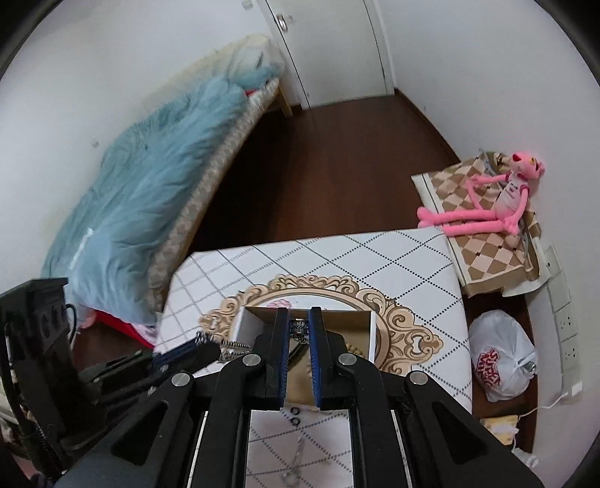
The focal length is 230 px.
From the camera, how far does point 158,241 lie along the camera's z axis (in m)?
0.56

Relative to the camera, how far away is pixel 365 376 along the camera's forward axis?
0.07 metres

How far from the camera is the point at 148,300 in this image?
519 mm

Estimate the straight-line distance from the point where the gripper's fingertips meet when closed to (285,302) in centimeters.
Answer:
25.4

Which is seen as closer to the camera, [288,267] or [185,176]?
[288,267]

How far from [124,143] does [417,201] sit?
2.20m

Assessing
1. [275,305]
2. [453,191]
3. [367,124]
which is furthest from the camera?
[367,124]

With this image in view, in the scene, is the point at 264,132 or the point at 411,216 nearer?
the point at 411,216

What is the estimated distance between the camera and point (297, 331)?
12.0 cm

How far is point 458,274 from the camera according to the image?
20.33 inches

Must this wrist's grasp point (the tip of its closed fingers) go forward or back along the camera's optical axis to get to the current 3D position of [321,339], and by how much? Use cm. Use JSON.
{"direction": "back", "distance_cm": 3.6}

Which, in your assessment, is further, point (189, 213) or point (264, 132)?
point (264, 132)

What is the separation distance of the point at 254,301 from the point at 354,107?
2021 millimetres

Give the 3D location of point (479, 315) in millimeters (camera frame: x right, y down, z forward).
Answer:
(599, 201, 574)

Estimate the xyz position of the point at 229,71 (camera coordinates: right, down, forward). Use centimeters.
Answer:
(-61.4, -163.4, 151.2)

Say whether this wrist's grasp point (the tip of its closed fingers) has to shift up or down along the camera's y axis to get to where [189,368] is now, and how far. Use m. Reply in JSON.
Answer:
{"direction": "down", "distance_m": 0.045}

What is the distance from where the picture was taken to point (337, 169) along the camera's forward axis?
1266 millimetres

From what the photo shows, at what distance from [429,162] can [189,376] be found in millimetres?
1408

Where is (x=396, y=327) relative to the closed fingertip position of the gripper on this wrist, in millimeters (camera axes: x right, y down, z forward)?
(139, 66, 169)

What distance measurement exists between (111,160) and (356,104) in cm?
218.6

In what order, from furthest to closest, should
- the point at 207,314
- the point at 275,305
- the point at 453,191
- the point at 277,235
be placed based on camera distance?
the point at 277,235 > the point at 453,191 > the point at 207,314 > the point at 275,305

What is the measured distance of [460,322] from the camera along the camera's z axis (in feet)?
0.86

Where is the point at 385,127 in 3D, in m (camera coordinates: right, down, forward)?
(0.629, -0.916, 1.401)

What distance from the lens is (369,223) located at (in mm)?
992

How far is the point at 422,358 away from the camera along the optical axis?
0.851 feet

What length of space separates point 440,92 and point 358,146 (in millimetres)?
660

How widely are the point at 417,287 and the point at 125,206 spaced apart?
0.75 metres
